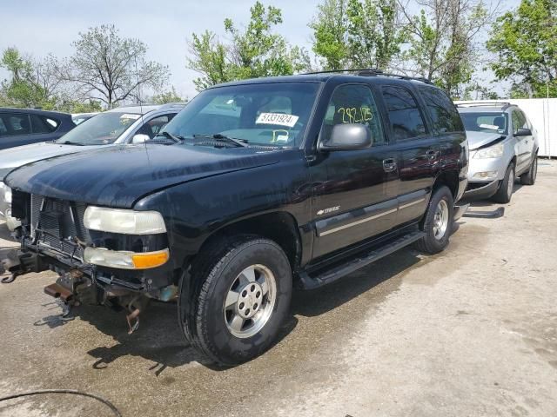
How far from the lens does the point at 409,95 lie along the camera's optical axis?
4941 mm

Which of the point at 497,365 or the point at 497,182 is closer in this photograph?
the point at 497,365

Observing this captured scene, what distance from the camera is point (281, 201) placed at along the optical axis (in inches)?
126

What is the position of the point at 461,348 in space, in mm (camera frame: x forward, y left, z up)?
(3387, -1314, -1008)

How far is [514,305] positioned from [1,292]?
4.88 meters

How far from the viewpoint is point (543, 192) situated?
10.1 meters

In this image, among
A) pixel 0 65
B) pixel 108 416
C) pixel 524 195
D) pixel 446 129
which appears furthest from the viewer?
pixel 0 65

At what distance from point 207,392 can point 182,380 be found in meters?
0.24

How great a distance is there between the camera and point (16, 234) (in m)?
3.48

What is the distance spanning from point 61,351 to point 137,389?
34.4 inches

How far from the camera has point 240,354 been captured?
124 inches

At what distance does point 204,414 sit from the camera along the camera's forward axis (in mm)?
2674

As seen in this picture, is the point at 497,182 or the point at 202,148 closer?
the point at 202,148

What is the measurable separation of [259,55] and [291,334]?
24.5 m

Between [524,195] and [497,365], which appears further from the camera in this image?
[524,195]

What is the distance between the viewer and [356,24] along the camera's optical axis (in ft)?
77.9

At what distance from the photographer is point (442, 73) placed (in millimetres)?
22688

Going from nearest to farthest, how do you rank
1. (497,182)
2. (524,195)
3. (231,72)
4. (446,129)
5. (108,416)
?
(108,416), (446,129), (497,182), (524,195), (231,72)

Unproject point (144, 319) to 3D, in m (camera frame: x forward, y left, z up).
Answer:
(3.99, 1.14, -0.94)

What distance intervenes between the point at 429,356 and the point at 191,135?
8.34ft

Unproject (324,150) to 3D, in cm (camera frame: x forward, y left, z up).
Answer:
(353, -34, 43)

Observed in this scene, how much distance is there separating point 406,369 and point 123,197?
2.10 metres

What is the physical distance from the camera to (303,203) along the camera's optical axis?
11.1ft
